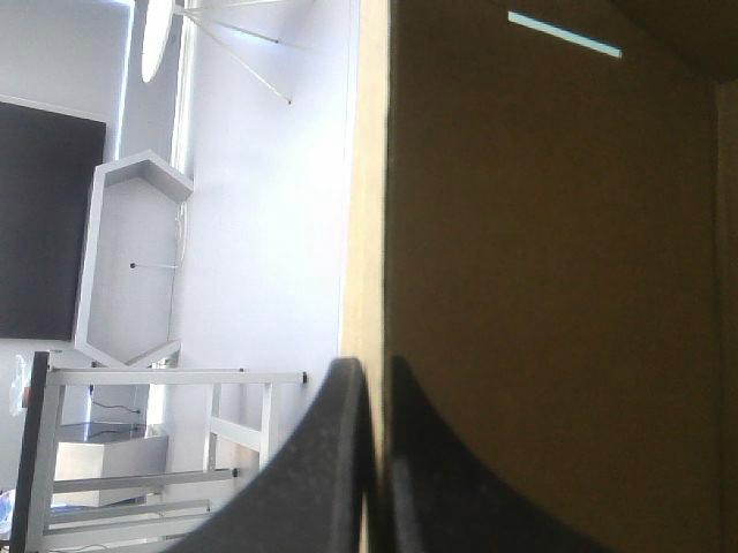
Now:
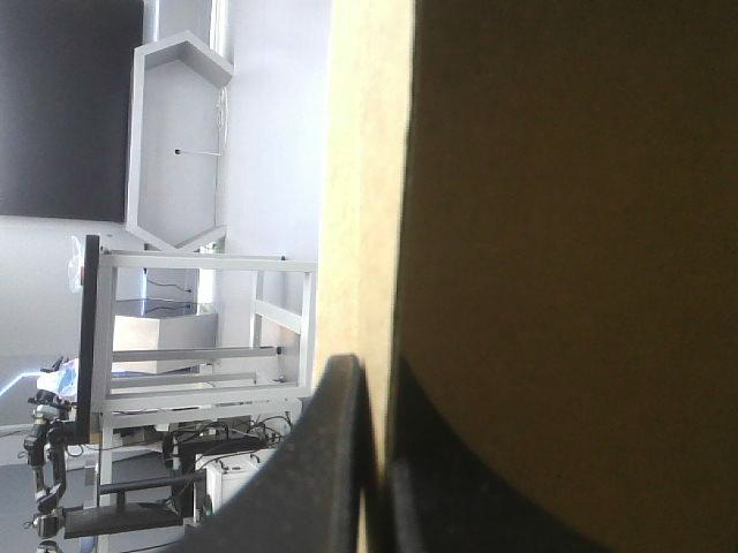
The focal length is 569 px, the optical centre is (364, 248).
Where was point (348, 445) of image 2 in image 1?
on the gripper
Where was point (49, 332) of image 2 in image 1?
out of view
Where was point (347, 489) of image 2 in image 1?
on the gripper
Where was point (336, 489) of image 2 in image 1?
on the gripper
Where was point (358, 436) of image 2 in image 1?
on the gripper
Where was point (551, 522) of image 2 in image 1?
on the gripper
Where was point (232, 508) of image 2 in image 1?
on the gripper
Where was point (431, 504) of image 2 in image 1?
on the gripper
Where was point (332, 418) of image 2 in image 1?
on the gripper
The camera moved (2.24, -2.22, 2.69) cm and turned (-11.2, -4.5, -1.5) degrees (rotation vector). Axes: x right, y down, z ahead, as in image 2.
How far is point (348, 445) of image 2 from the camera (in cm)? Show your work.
Match in image 1: it moves with the camera, so can't triangulate
Depth by eye ≈ 8.3 cm
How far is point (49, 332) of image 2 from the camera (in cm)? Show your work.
Match in image 1: out of view, so can't triangulate
Depth by eye ≈ 348.7 cm
